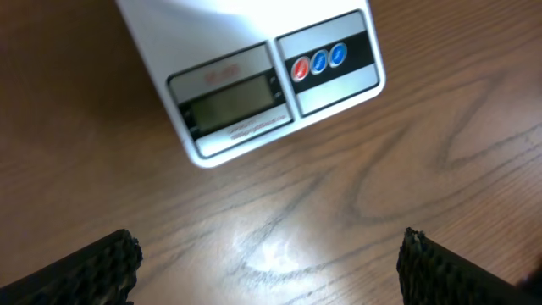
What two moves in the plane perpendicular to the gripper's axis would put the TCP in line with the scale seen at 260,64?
Left 0.3 inches and up 1.8 inches
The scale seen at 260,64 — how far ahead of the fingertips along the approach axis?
Approx. 4.4 inches
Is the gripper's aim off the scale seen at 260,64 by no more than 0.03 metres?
No
